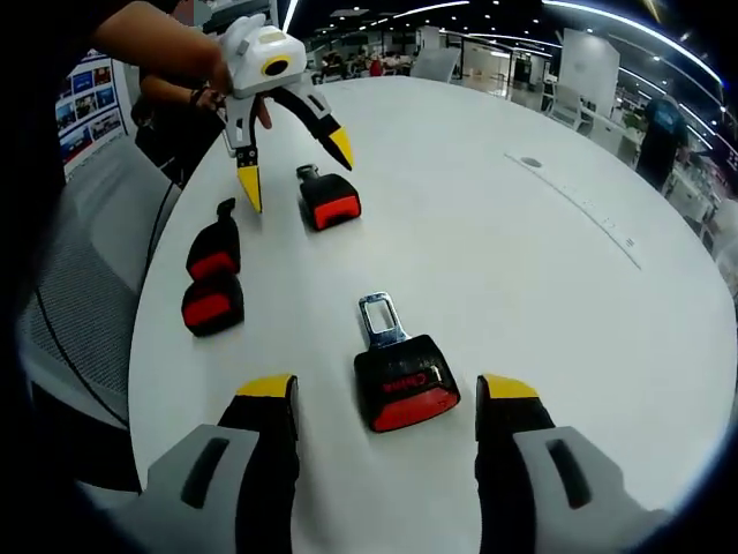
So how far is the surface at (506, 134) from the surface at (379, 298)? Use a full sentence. The surface at (506, 134) and the surface at (379, 298) sit about 0.546 metres from each other.
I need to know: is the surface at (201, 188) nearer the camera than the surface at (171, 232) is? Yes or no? no
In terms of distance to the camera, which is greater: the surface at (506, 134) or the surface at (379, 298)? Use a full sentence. As for the surface at (506, 134) and the surface at (379, 298), the farther away is the surface at (506, 134).
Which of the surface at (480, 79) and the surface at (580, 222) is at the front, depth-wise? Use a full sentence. Of the surface at (580, 222) and the surface at (480, 79), the one nearer the lens is the surface at (580, 222).
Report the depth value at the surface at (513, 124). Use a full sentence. The distance between the lens and the surface at (513, 124) is 0.534 metres.
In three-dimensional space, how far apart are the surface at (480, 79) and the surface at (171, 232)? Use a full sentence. The real-world distance between the surface at (480, 79) and the surface at (171, 232) is approximately 6.008 metres.
